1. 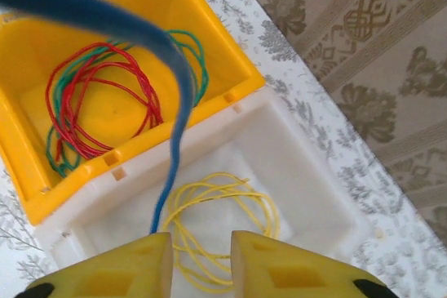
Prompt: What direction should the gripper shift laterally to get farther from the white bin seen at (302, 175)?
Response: Left

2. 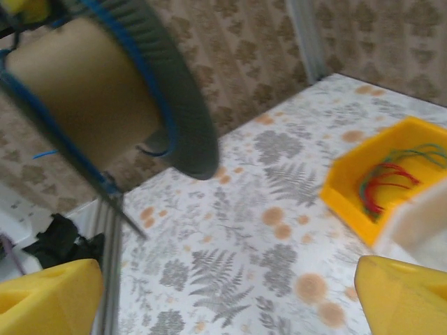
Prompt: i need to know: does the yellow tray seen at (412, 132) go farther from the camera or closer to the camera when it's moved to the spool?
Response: Closer

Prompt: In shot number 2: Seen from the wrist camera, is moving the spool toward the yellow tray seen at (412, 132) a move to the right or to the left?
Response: Right

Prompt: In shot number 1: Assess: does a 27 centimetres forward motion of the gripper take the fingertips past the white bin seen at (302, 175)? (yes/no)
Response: Yes

